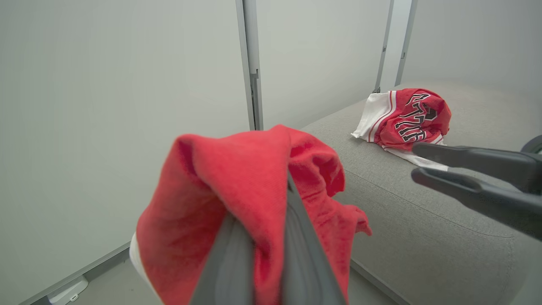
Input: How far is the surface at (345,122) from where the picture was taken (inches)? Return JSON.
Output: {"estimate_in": 25.1}
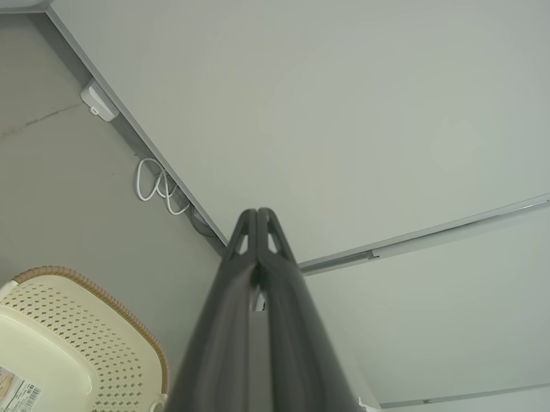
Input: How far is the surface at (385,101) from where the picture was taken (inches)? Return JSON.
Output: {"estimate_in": 25.4}
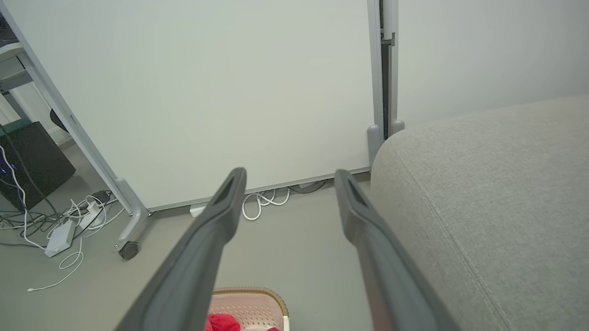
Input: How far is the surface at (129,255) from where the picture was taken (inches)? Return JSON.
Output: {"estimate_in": 32.2}
